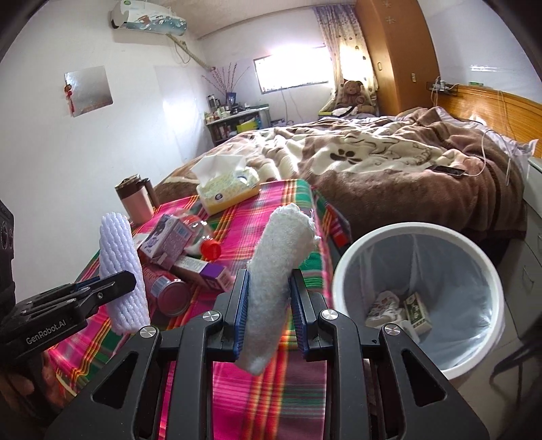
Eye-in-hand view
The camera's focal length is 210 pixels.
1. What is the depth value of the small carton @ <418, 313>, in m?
around 0.239 m
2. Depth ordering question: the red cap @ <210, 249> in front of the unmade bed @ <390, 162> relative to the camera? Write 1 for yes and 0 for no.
1
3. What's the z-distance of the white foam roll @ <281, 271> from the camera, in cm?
around 10.8 cm
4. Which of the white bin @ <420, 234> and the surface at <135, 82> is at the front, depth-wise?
the white bin @ <420, 234>
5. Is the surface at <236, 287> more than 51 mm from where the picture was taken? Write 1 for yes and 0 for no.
1
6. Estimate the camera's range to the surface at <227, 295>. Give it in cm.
around 9.7 cm
